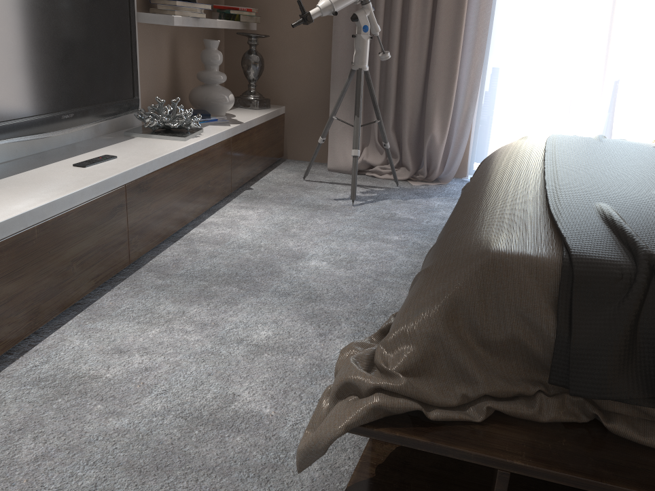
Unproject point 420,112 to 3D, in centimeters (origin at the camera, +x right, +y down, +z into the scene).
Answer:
(63, -91, 403)

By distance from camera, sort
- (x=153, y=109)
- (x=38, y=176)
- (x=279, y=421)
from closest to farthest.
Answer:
(x=279, y=421) < (x=38, y=176) < (x=153, y=109)

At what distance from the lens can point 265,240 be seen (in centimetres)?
280

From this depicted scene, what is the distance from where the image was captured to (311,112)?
437 cm

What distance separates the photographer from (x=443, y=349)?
113cm

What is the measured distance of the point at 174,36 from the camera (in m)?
3.55

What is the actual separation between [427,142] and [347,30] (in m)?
0.94

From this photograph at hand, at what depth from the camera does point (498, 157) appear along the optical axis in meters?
2.21

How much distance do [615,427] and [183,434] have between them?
973 mm

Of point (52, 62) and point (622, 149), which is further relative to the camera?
point (52, 62)

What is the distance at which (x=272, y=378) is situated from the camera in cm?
172

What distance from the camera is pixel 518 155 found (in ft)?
6.90

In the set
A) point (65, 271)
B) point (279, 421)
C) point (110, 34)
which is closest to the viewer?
point (279, 421)

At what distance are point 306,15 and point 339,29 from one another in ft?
2.83

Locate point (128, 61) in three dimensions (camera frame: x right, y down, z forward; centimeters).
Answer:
(-87, -81, 273)

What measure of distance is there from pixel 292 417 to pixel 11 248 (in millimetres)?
900

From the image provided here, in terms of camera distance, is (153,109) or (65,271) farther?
(153,109)

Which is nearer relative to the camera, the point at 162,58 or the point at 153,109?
the point at 153,109

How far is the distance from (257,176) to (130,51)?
134cm

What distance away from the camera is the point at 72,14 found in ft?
7.60

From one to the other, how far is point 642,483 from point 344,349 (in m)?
0.63

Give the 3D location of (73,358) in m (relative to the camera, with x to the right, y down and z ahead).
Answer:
(-0.71, 0.32, 1.78)

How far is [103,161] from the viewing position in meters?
2.39
